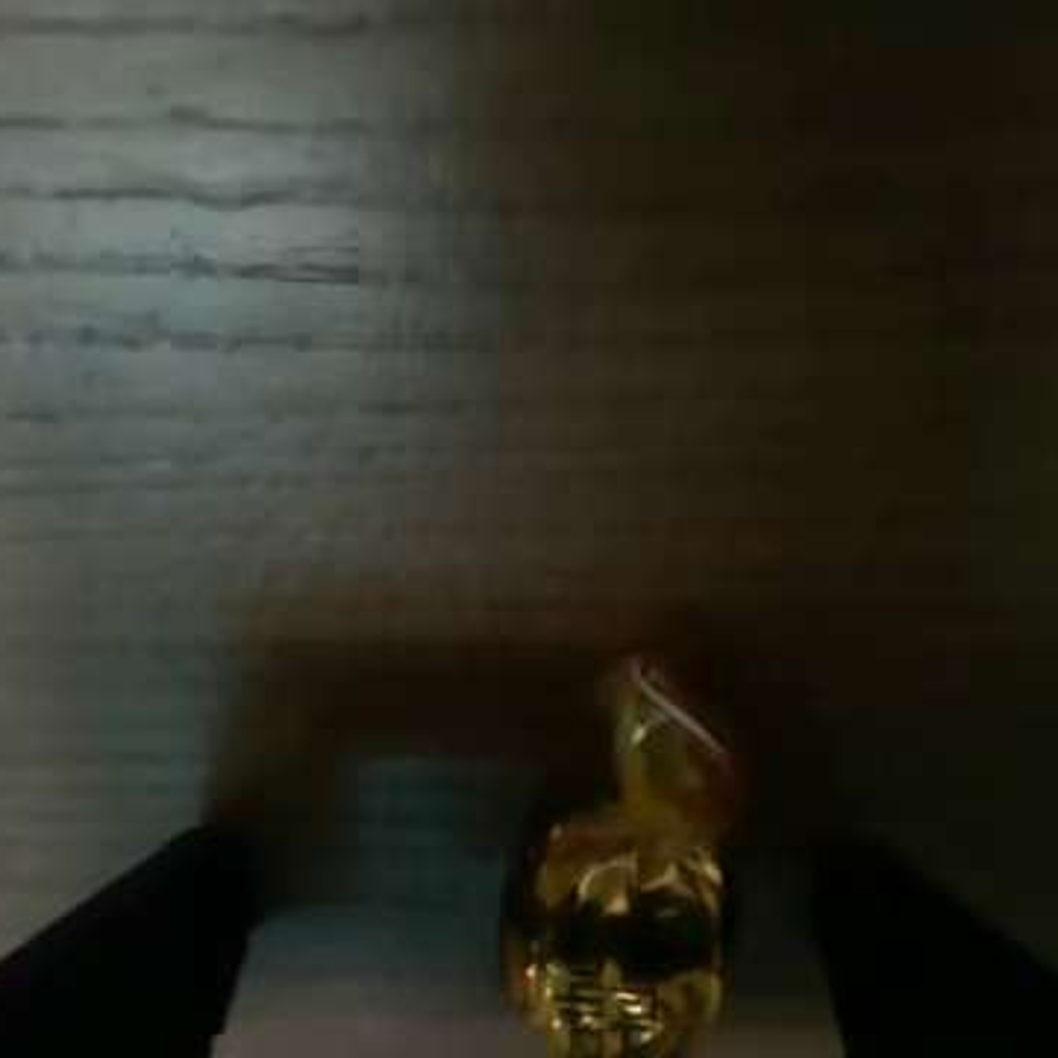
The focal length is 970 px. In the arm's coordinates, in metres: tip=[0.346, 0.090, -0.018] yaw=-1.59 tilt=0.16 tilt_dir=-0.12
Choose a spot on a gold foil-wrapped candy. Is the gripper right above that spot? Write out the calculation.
Gold foil-wrapped candy: pixel (615, 886)
Where the gripper would land: (544, 833)
Offset right in the image ≈ 0.006 m
Offset up in the image ≈ 0.008 m (measured parallel to the ground, though from here the point appears below the landing spot)
Image right, in the arm's axes = (cos(yaw), sin(yaw)) = (cos(-1.59), sin(-1.59)) = (-0.019, -1.000)
Image up, in the arm's axes = (-sin(yaw), cos(yaw)) = (1.000, -0.019)
Move = offset right × image right + offset up × image up = 0.006 × (-0.019, -1.000) + 0.008 × (1.000, -0.019) = (0.008, -0.006) m
Target = tip + move = (0.346, 0.090) + (0.008, -0.006) = (0.354, 0.084) m
Length of the move = √(0.008² + (-0.006)²) = 0.010 m
Lined up (within 0.02 m)? 0.010 < 0.02, so yes
